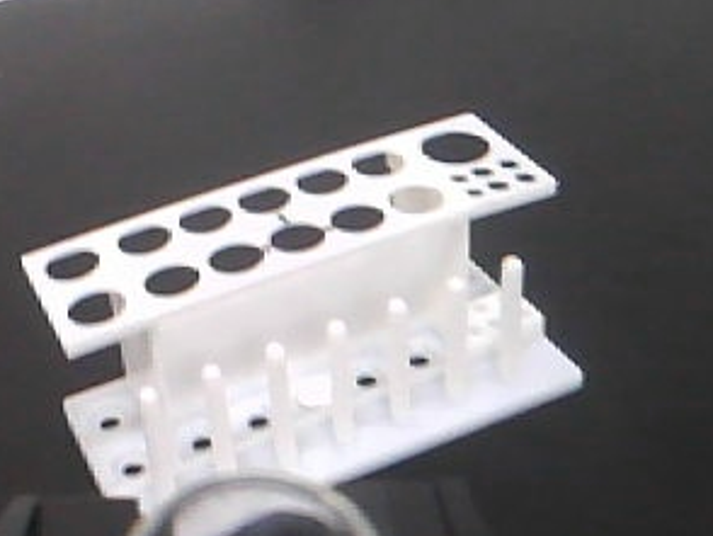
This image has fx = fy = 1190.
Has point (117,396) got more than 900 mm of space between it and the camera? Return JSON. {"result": false}
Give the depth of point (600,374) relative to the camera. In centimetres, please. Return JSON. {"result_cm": 55.5}
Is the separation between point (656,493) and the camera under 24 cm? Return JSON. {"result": false}
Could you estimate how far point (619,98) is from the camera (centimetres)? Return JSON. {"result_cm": 75.5}
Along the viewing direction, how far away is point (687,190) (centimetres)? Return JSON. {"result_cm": 66.9}
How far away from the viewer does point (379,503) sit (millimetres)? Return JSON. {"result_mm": 109}
